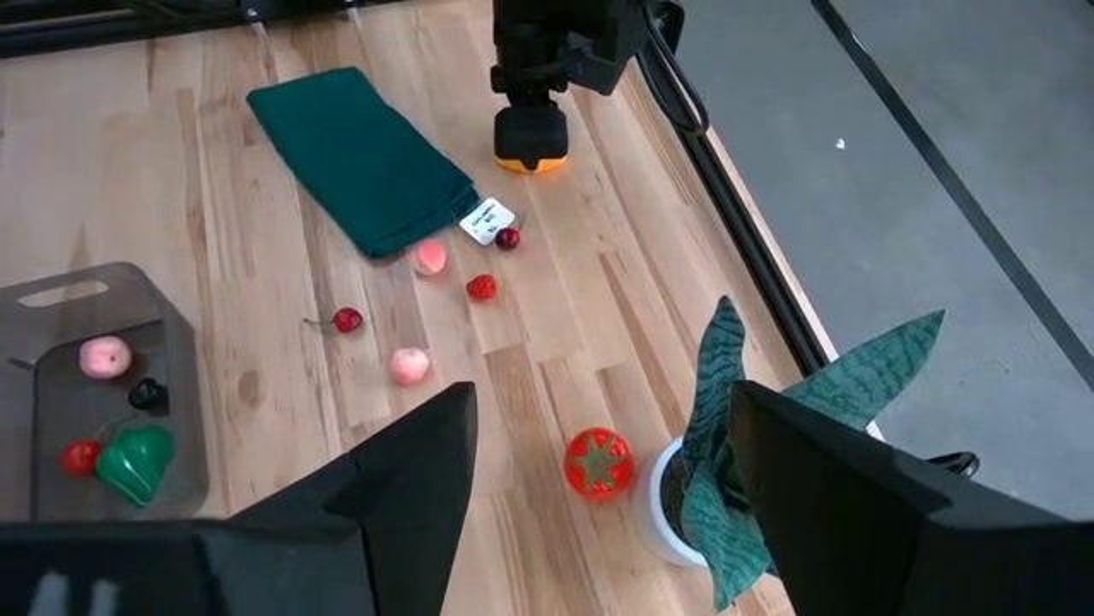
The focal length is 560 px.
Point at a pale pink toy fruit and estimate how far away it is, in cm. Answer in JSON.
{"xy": [105, 351], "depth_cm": 43.8}
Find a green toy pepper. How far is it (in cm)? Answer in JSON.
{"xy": [130, 464], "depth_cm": 39.1}
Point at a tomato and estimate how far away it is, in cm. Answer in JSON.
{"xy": [599, 464], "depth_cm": 42.1}
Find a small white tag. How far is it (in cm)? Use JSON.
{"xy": [488, 219], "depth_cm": 55.0}
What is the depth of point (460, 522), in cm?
9.3
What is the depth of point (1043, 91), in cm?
210.5
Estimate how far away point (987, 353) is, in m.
1.61
